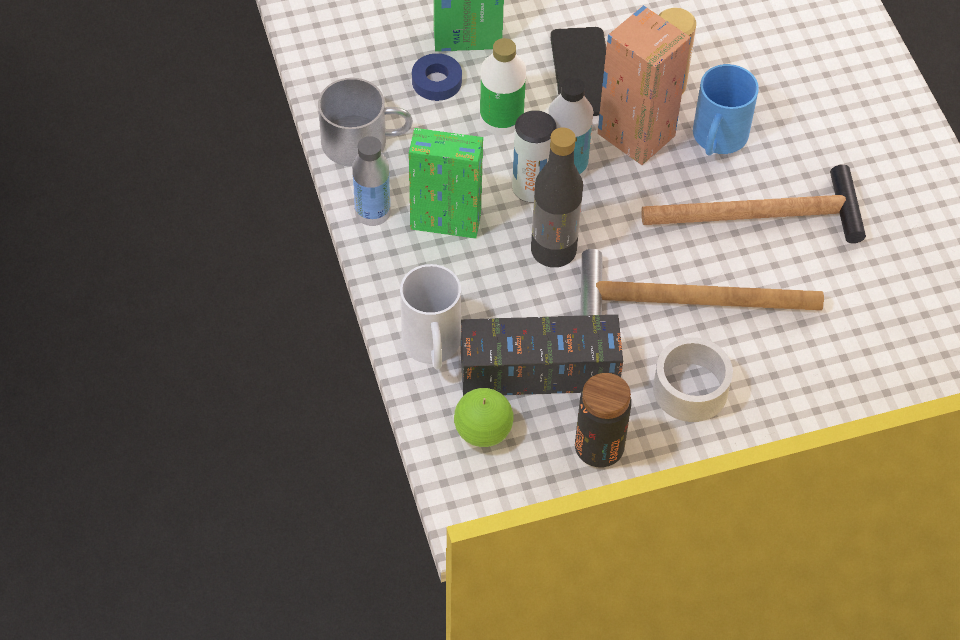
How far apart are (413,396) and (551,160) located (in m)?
0.337

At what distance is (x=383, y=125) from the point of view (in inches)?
101.96

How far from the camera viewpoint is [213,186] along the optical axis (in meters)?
3.687

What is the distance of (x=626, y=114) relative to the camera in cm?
256.9

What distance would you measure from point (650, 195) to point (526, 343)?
33.7 centimetres

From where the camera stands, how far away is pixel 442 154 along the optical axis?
2420 mm

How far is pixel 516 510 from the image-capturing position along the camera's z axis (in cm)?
208.2

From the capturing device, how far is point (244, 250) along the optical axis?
3.607 metres

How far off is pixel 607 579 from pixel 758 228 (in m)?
0.566

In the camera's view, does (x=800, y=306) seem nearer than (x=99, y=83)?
Yes

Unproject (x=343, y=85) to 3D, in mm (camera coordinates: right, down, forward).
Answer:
(-182, -312, 2600)

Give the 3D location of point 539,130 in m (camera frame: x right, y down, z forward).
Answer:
(0.075, -0.240, 2.480)

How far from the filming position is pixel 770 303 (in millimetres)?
2480

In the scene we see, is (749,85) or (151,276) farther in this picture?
(151,276)

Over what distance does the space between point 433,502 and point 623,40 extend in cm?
63.5

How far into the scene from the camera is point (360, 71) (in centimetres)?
270.4

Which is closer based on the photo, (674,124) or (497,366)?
(497,366)
